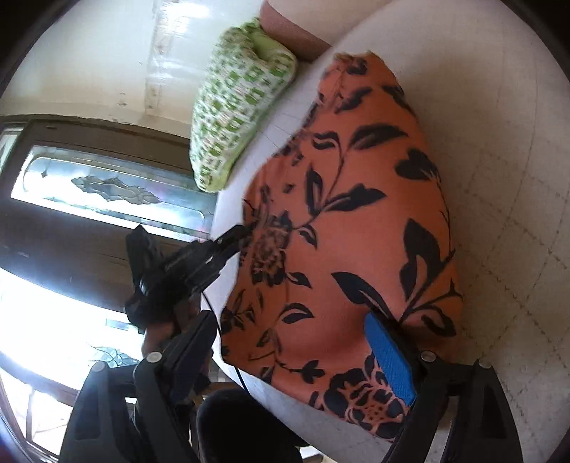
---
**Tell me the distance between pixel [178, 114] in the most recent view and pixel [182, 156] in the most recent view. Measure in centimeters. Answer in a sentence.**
The vector from pixel [178, 114] in the most recent view to pixel [182, 156] in the most recent view has a length of 27.2cm.

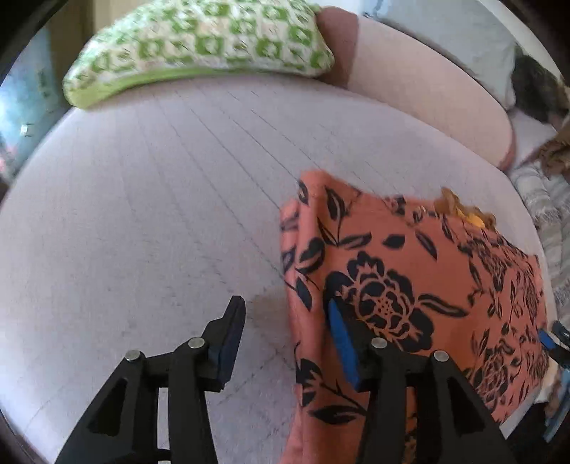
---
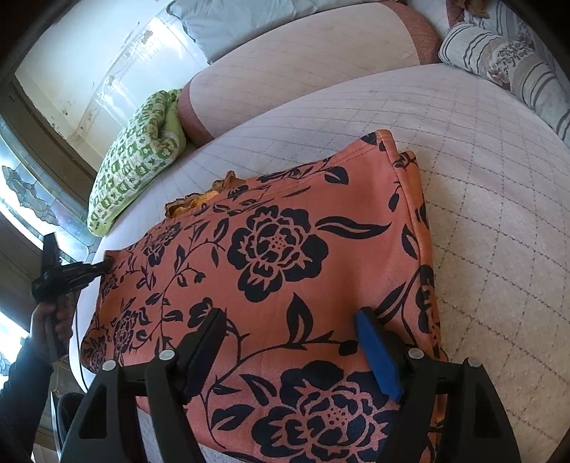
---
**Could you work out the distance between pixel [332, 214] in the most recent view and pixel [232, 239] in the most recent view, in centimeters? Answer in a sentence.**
In the real scene, pixel [332, 214] in the most recent view and pixel [232, 239] in the most recent view are separated by 8.4cm, point to point.

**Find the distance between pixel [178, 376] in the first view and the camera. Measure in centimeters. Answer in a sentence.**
Pixel [178, 376] in the first view has a depth from the camera of 6.5cm.

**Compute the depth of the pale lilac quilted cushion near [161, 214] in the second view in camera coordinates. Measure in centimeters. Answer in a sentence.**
The distance between the camera and the pale lilac quilted cushion near [161, 214] in the second view comes out to 15.6cm.

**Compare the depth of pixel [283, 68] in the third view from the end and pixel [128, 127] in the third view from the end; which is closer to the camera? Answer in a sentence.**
Depth-wise, of pixel [283, 68] in the third view from the end and pixel [128, 127] in the third view from the end, the nearer is pixel [283, 68] in the third view from the end.

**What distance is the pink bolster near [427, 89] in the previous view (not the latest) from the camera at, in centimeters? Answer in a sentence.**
From the lens, the pink bolster near [427, 89] in the previous view (not the latest) is about 33.6cm away.

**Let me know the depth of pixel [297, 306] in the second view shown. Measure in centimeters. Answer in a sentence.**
The range from the camera to pixel [297, 306] in the second view shown is 12.3cm.

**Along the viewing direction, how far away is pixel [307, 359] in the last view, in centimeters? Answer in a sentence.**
The scene depth at pixel [307, 359] in the last view is 10.7cm.

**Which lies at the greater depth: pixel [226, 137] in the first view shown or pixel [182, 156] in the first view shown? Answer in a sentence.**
Comparing pixel [226, 137] in the first view shown with pixel [182, 156] in the first view shown, the object at greater depth is pixel [182, 156] in the first view shown.

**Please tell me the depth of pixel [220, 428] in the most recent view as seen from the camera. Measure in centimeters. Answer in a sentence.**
Relative to the camera, pixel [220, 428] in the most recent view sits at a depth of 9.9cm.

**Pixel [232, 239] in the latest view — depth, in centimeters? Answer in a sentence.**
The picture puts pixel [232, 239] in the latest view at a depth of 18.0cm.

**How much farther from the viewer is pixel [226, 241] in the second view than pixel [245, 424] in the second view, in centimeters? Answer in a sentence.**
Seen from the camera, pixel [226, 241] in the second view lies further off than pixel [245, 424] in the second view by about 5.8cm.

